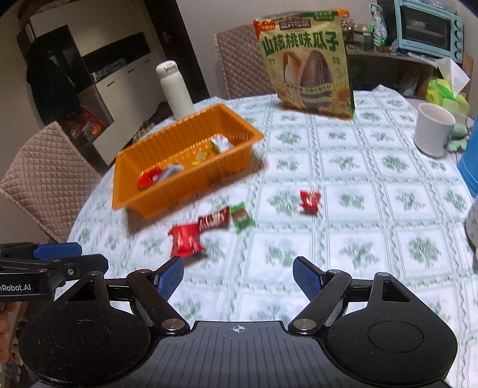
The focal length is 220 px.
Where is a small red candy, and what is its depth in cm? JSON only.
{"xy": [310, 201], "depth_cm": 29.4}
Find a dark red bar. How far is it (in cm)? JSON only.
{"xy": [214, 222], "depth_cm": 31.7}
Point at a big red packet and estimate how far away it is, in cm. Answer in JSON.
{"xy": [185, 240], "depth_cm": 28.7}
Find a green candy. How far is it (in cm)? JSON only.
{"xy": [242, 218], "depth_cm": 30.8}
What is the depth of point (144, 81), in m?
2.33
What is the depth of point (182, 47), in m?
2.41
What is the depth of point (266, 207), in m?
0.33
